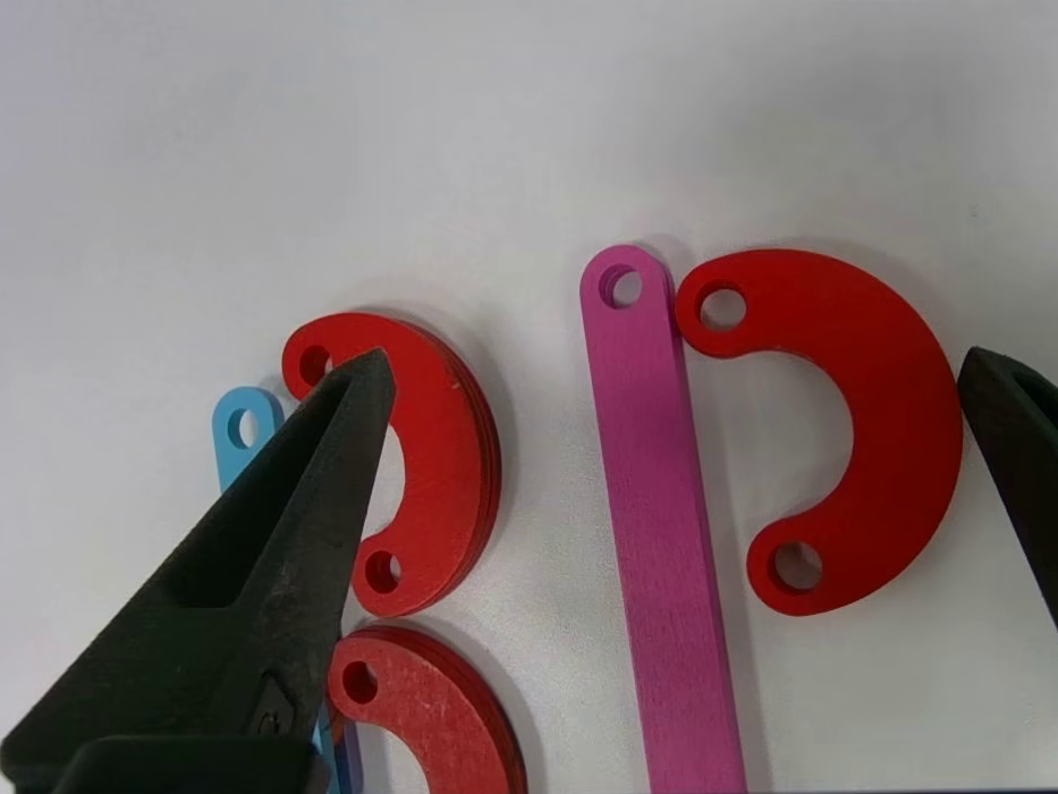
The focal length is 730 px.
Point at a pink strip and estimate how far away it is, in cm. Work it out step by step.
Position in the image: (635, 344)
Opposite edges: (612, 529), (705, 516)
Span in pixels = sqrt((705 - 612)^2 + (529 - 516)^2) = 94 px
True span: about 1.9 cm
Distance from the camera = focal length * true span / span in pixels = 730 * 1.9 / 94 = 14.8 cm
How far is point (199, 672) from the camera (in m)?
0.07
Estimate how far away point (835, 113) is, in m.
0.14
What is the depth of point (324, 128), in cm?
18.2
